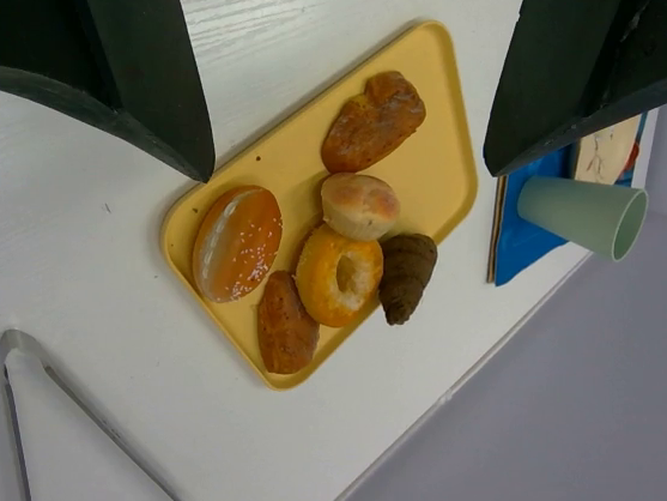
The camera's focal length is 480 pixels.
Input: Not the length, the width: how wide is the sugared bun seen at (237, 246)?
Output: Looks like 54 mm.
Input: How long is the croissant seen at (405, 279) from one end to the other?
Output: Best guess, 81 mm.
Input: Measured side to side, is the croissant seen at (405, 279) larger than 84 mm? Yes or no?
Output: No.
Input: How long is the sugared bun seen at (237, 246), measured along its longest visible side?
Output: Estimated 83 mm.
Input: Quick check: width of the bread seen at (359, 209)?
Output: 60 mm, roughly.
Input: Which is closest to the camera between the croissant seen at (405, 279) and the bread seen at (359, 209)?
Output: The bread is closer to the camera.
